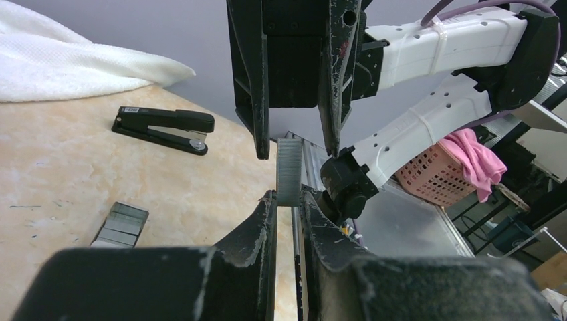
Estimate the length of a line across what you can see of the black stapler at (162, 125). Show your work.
Physical size ≈ 5.7 cm
Opposite edges: (158, 143), (167, 110)
Apparent size = √((167 − 158)² + (143 − 110)²) = 34 px
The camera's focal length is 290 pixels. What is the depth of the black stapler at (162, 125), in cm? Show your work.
Depth = focal length × physical size / apparent size = 290 × 5.7 / 34 = 48.6 cm
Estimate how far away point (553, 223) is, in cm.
270.3
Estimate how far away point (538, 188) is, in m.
3.071
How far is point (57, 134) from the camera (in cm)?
38.4
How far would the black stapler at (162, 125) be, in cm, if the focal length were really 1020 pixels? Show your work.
Depth = focal length × physical size / apparent size = 1020 × 5.7 / 34 = 171.0 cm
